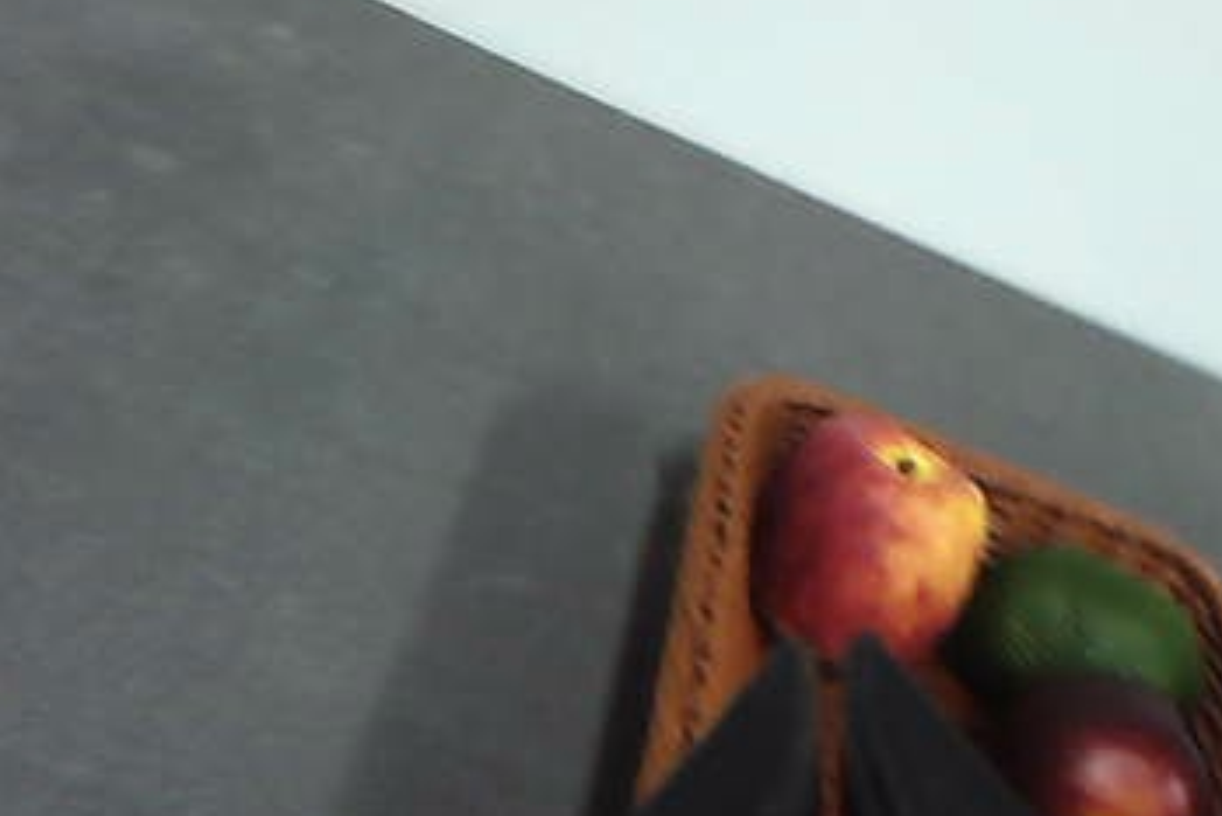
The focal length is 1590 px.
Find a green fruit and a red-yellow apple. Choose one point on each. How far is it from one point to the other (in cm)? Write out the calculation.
Green fruit: pixel (1059, 607), depth ≈ 49.9 cm
Red-yellow apple: pixel (870, 520), depth ≈ 46.5 cm
Difference in the image plane ≈ 6.8 cm
Depth difference = 49.9 - 46.5 = 3.4 cm
Distance = sqrt(difference in the image plane^2 + depth difference^2) = sqrt(6.8^2 + 3.4^2) = 7.6 cm
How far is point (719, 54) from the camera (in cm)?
76.7
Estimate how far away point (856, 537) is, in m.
0.464
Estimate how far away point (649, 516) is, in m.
0.537
